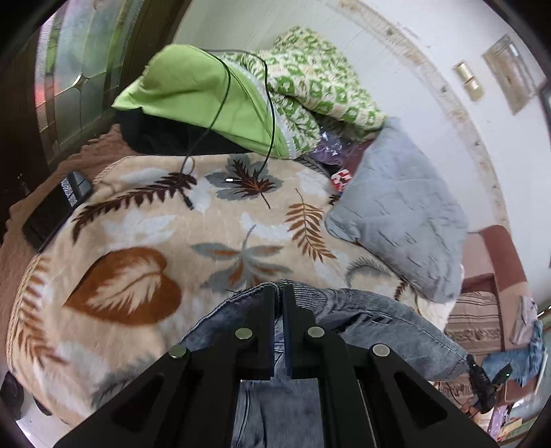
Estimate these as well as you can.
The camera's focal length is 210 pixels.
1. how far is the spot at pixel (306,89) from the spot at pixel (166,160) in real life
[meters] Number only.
0.314
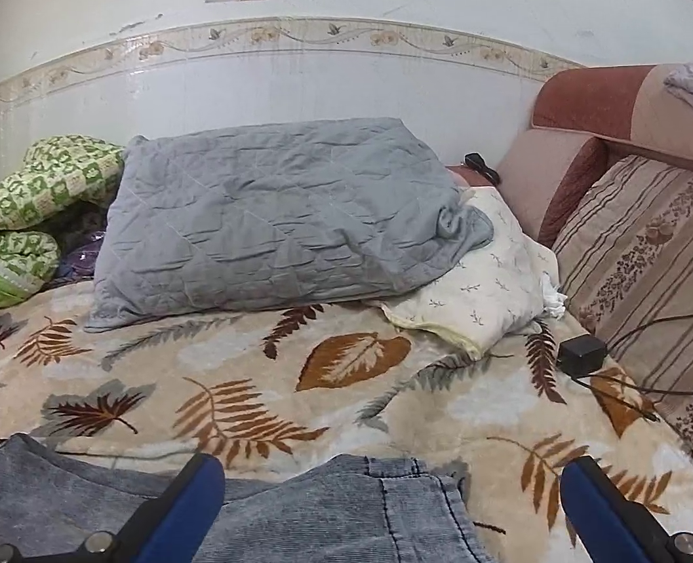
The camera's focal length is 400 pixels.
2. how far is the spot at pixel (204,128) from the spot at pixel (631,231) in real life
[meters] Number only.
0.967
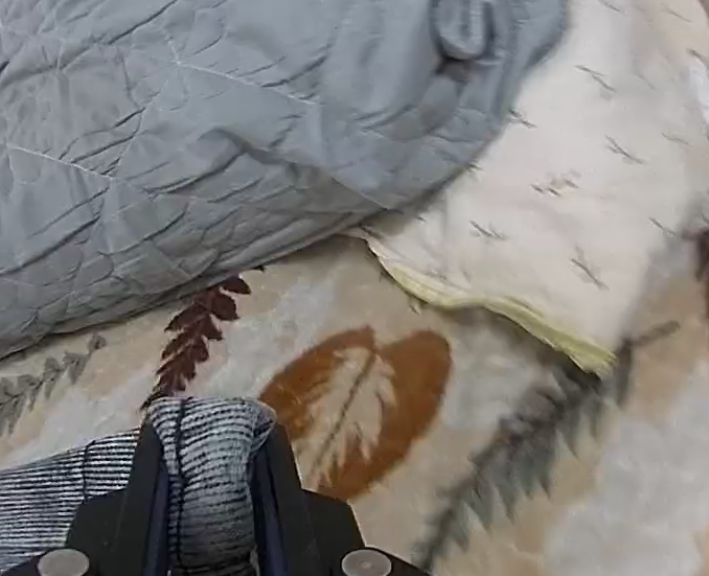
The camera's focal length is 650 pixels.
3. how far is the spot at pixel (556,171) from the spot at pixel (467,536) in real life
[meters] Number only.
0.203
